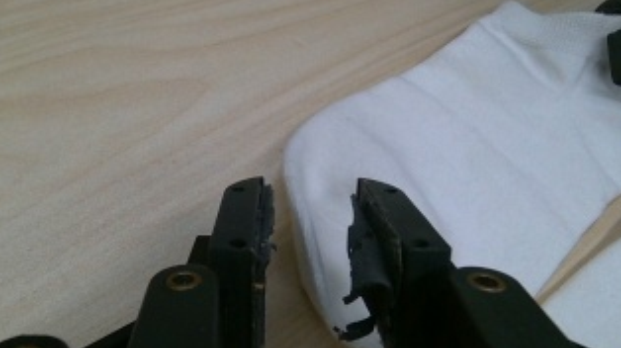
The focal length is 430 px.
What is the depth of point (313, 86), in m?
0.15
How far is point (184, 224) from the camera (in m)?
0.12
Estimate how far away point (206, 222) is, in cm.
11.9
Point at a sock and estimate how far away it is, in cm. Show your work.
Location: (503, 131)
Endpoints: (424, 62), (548, 274)
Size in the image = √((548 - 424)² + (274 - 62)²) = 246 px
Real size ≈ 8.6 cm
Depth = focal length · real size / size in the image = 430 · 8.6 / 246 = 15.0 cm
